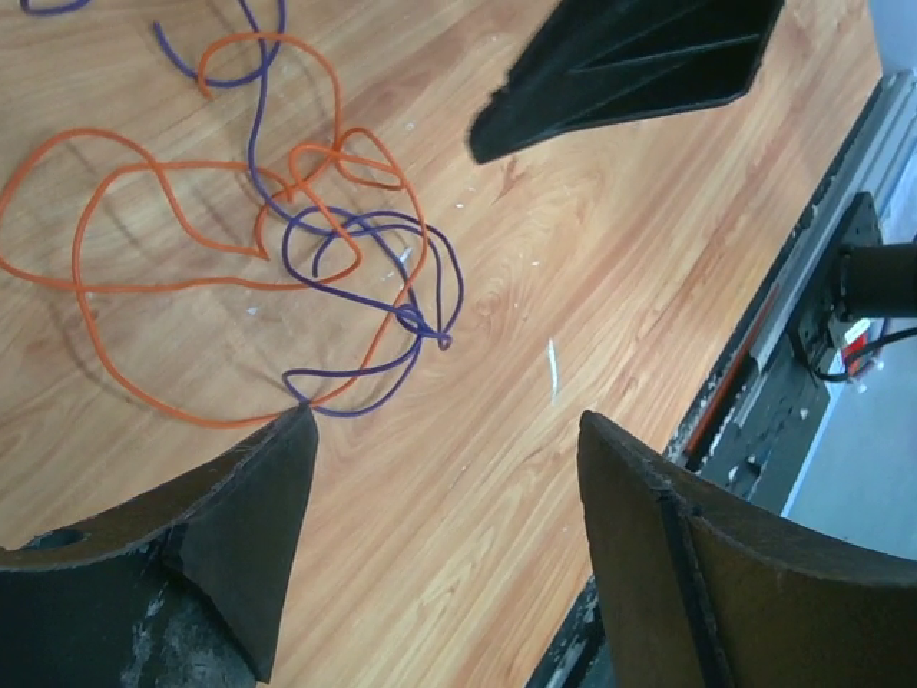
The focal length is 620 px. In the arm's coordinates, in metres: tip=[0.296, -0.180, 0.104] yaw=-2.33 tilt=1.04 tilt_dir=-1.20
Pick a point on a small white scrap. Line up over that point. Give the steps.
Small white scrap: at (553, 371)
Where the gripper would land: (284, 396)
Offset right in the image ~ 0.148 m
Offset up in the image ~ 0.008 m
Image right, in the arm's axes = (cos(yaw), sin(yaw)) = (cos(-2.33), sin(-2.33)) = (-0.688, -0.725)
Image up, in the arm's axes = (-sin(yaw), cos(yaw)) = (0.725, -0.688)
Move = offset right * image right + offset up * image up = 0.148 * (-0.688, -0.725) + 0.008 * (0.725, -0.688) = (-0.096, -0.113) m
New position = tip + move = (0.296, -0.180) + (-0.096, -0.113) = (0.200, -0.293) m
Distance to move = sqrt((-0.096)**2 + (-0.113)**2) = 0.148 m
Lined up before moving (within 0.02 m)? 0.148 >= 0.02, so no
